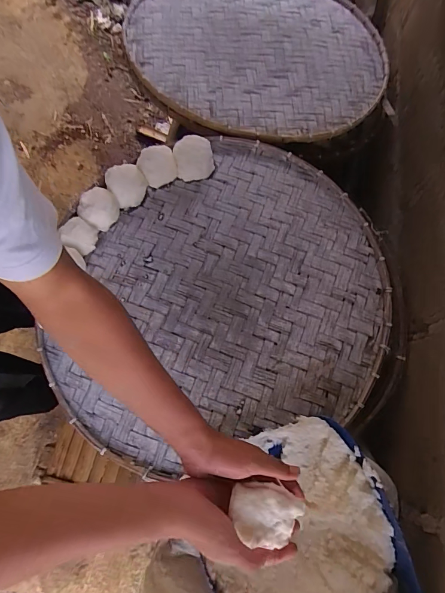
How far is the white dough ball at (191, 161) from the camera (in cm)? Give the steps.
Endpoints: (193, 135), (193, 181)
Actual span: about 10.3 cm
Apparent span = 181 - 135 = 46 px
Focal length: about 350 px
Depth = focal length * actual span / apparent span = 350 * 10.3 / 46 = 78.4 cm
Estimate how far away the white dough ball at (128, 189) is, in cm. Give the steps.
Endpoints: (114, 165), (140, 204)
Actual span: about 10.3 cm
Apparent span = sqrt((140 - 114)^2 + (204 - 165)^2) = 47 px
Depth = focal length * actual span / apparent span = 350 * 10.3 / 47 = 76.7 cm
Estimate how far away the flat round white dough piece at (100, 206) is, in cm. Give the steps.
Endpoints: (81, 194), (117, 220)
Actual span: about 9.5 cm
Apparent span = sqrt((117 - 81)^2 + (220 - 194)^2) = 44 px
Depth = focal length * actual span / apparent span = 350 * 9.5 / 44 = 75.6 cm
